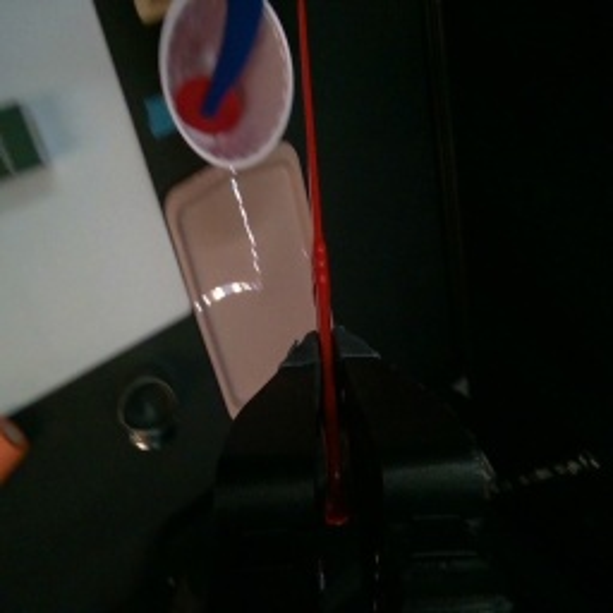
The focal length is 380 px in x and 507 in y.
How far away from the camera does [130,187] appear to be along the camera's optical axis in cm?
36.3

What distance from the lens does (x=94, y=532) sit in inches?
16.03

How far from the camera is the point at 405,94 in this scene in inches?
18.44

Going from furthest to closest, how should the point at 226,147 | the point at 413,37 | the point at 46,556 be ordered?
the point at 413,37 > the point at 46,556 > the point at 226,147

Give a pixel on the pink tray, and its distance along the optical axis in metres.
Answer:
(240, 278), 0.424 metres

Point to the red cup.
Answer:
(235,73)

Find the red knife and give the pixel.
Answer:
(322,271)

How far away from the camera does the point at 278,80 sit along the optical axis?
1.009 feet

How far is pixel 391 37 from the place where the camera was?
0.446 meters

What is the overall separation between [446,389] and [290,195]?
35.1 cm

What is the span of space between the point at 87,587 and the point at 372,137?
0.512 m

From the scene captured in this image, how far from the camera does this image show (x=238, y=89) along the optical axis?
348mm

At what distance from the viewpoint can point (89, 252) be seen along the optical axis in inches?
14.08

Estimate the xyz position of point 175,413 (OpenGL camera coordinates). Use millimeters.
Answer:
(-141, -84, -397)

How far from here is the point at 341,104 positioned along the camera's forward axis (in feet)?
1.431

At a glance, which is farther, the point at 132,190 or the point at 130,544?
the point at 130,544

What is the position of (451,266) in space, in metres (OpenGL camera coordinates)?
(0.207, 0.044, -0.542)

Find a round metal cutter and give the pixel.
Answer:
(149, 413)

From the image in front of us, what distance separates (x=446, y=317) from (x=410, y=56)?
27.9cm

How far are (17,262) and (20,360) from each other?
2.76 inches
